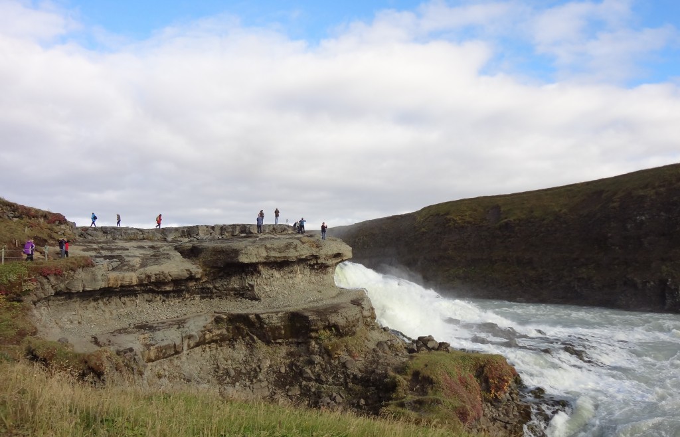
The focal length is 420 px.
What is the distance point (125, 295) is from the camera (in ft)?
60.3

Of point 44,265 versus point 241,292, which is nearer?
point 44,265

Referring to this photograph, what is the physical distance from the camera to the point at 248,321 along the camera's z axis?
752 inches

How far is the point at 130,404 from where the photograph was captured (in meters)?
7.52

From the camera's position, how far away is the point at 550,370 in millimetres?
20188

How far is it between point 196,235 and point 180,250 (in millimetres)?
6001

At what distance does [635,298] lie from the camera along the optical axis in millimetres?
42531

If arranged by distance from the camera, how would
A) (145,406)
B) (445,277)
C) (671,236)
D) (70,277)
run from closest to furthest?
(145,406) → (70,277) → (671,236) → (445,277)

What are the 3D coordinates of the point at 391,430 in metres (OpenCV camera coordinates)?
(1.00, 4.12, 8.27)

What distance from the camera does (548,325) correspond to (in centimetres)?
3278

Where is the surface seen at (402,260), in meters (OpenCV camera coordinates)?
(10.55, 7.06, 72.12)

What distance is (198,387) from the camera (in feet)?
50.5

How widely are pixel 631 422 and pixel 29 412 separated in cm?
1807

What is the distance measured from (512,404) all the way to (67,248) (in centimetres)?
2020

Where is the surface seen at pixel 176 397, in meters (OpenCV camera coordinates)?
(-3.55, 3.90, 9.25)

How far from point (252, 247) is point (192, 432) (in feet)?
48.5

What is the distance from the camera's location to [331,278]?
25.3 metres

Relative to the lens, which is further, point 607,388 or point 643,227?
point 643,227

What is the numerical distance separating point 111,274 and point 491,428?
15926 millimetres

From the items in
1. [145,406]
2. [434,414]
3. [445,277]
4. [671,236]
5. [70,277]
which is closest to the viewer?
[145,406]

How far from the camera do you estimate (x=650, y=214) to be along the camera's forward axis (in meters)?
47.4

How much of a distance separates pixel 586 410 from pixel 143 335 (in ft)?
57.3

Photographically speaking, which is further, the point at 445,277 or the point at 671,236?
the point at 445,277
